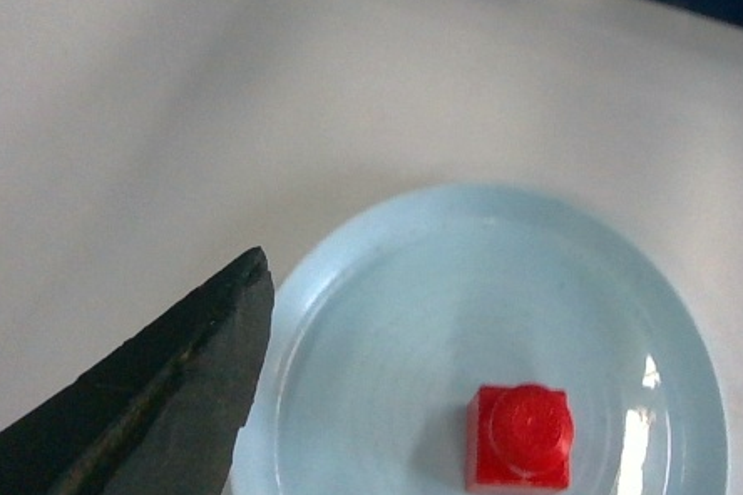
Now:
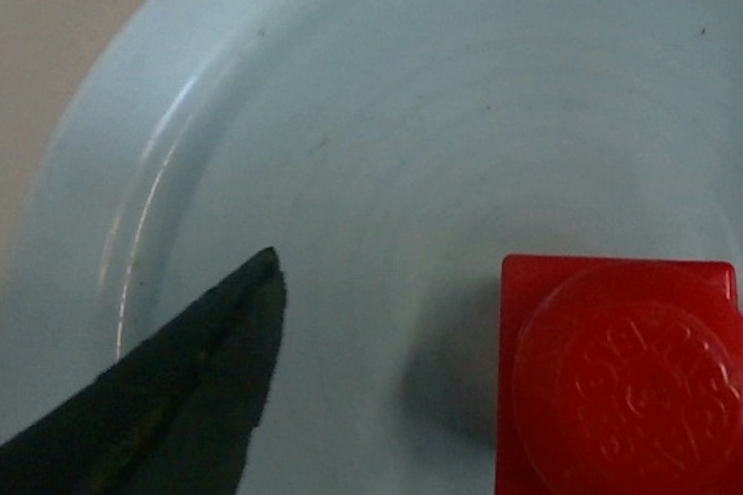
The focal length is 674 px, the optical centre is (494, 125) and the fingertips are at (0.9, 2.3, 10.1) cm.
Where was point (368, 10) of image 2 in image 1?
[400, 265]
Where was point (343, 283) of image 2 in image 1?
[387, 404]
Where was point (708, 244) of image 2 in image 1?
[560, 389]
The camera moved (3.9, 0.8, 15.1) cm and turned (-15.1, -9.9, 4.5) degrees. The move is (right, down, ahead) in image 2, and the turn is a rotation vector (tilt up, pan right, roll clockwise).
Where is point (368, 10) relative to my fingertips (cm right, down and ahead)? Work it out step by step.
Match in image 1: (400, 265)
Lens distortion: small
Without the rotation = (400, 265) rotated by (15.1, 9.9, -4.5) degrees = (522, 87)
Parallax in x = 522 − 368 = 154 px
Pixels from centre = 522 − 494 = 28 px
Depth = (focal length × move right − pixels from centre × move ahead) / parallax = (674 × 3.9 − 28 × 15.1) / 154 = (2628.6 − 422.8) / 154 = 2205.8 / 154 = 14.3 cm
Right of the camera = (x − centre x) × depth / focal length = (368 − 494) × 14.3 / 674 = -2.7 cm
Down from the camera = (y − centre y) × depth / focal length = (10 − 125) × 14.3 / 674 = -2.4 cm
From the fingertips = (right, down, depth) − fingertips = (-2.7, -2.4, 14.3) − (0.9, 2.3, 10.1) = (-3.6, -4.7, 4.2) cm
Between the fingers? no
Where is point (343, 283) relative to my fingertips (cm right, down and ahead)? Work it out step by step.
Match in image 1: (387, 404)
Lens distortion: small
Without the rotation = (387, 404) rotated by (15.1, 9.9, -4.5) degrees = (522, 213)
Parallax in x = 522 − 343 = 179 px
Pixels from centre = 522 − 494 = 28 px
Depth = (focal length × move right − pixels from centre × move ahead) / parallax = (674 × 3.9 − 28 × 15.1) / 179 = (2628.6 − 422.8) / 179 = 2205.8 / 179 = 12.3 cm
Right of the camera = (x − centre x) × depth / focal length = (343 − 494) × 12.3 / 674 = -2.8 cm
Down from the camera = (y − centre y) × depth / focal length = (283 − 125) × 12.3 / 674 = 2.9 cm
From the fingertips = (right, down, depth) − fingertips = (-2.8, 2.9, 12.3) − (0.9, 2.3, 10.1) = (-3.7, 0.6, 2.2) cm
Between the fingers? no
